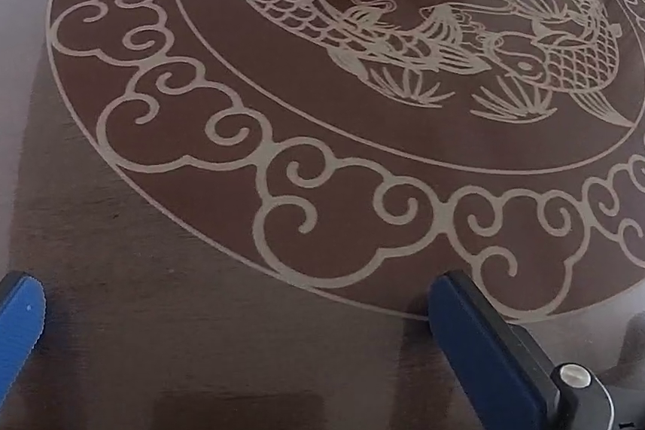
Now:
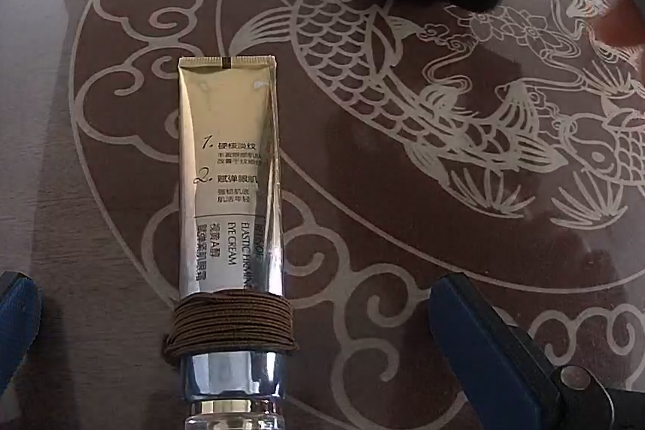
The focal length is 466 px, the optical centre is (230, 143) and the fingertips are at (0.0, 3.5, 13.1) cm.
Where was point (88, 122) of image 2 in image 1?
[60, 42]
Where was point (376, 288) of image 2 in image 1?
[295, 155]
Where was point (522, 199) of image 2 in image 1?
[441, 93]
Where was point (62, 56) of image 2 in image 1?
out of view
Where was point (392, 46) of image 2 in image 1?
out of view
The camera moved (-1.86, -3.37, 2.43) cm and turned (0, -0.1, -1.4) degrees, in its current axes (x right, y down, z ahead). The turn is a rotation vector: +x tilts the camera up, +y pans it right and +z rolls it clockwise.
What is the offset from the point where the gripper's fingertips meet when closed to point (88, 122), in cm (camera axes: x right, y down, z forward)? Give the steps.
Same point in image 1: (60, 42)
Lens distortion: too large to triangulate
Depth ≈ 14.6 cm
Right of the camera ≈ -4.6 cm
Down from the camera ≈ -0.7 cm
Offset = (right, down, depth) − fingertips = (-4.6, -0.7, 14.6) − (0.0, 3.5, 13.1) = (-4.6, -4.2, 1.5) cm
Is that point where the fingertips would close? no
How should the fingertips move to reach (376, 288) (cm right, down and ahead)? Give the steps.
Same point in image 1: (295, 155)
Lens distortion: significant, but it mostly cancels in the depth
With the camera's turn undone = (295, 155) rotated by (0, 0.1, 1.4) degrees = (296, 157)
Parallax in y = 157 − 288 = -131 px
Pixels from centre = 157 − 143 = 14 px
Depth = (focal length × move down − pixels from centre × move ahead) / parallax = (466 × (-3.37) − 14 × 2.43) / (-131) = (-1570.42 − 34.02) / (-131) = -1604.44 / (-131) = 12.2 cm
Right of the camera ≈ 4.1 cm
Down from the camera ≈ 4.0 cm
Offset = (right, down, depth) − fingertips = (4.1, 4.0, 12.2) − (0.0, 3.5, 13.1) = (4.1, 0.5, -0.9) cm
Is that point where the fingertips would close? maybe
